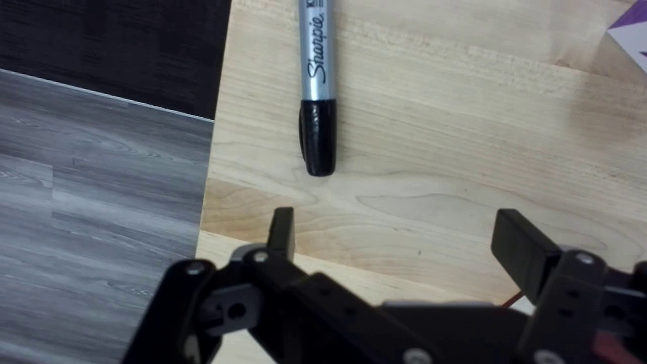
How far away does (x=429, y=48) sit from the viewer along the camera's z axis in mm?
237

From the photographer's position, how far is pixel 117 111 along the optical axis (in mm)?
1104

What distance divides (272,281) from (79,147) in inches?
50.70

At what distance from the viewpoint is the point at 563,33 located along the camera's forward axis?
22.9cm

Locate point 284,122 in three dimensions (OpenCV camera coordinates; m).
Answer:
(-0.028, -0.042, 0.256)

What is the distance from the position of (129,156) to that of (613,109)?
1203 mm

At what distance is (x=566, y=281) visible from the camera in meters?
0.097

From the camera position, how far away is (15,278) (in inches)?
51.01

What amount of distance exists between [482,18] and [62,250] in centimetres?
145.7

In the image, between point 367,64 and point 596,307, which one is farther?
point 367,64

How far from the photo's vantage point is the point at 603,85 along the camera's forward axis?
0.771 feet

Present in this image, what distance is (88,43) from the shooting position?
3.443 feet

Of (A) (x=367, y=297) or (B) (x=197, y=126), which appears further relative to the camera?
(B) (x=197, y=126)

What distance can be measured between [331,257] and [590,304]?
20.2 cm

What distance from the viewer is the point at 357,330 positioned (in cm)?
7.8

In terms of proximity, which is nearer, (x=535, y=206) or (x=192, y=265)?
(x=192, y=265)

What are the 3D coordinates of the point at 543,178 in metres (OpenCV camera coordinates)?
(0.148, -0.003, 0.253)

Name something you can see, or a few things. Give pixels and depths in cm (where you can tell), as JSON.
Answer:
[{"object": "box", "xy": [634, 37]}, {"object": "marker", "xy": [318, 86], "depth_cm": 22.7}]
